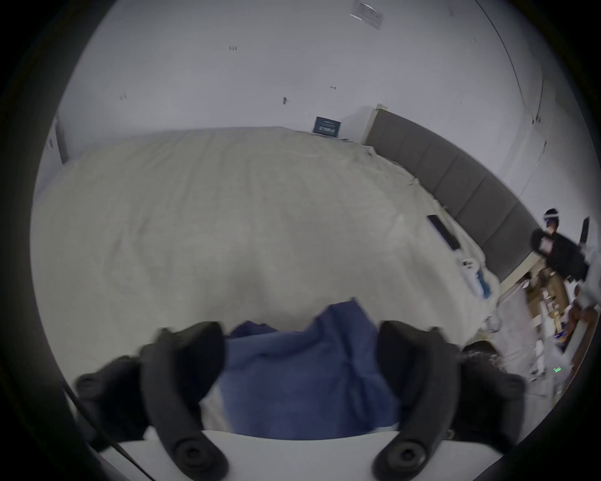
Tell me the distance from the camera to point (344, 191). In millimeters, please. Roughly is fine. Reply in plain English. Along the camera's viewing axis, point (344, 191) is 501 millimeters out.
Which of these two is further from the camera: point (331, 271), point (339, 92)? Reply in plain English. Of point (331, 271) and point (339, 92), the one farther from the camera is point (339, 92).
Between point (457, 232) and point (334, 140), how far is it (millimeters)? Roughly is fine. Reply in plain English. The direct distance between point (334, 140) and point (457, 232) works out to 827 millimeters.
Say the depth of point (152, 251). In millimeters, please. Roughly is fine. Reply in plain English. From the lens, point (152, 251) is about 234 millimeters away.
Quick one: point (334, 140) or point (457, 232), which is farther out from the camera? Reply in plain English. Looking at point (457, 232) and point (334, 140), the one further back is point (334, 140).
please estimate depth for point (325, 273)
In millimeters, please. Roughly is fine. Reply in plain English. The distance from the camera to point (325, 273) comes out to 300 millimeters.
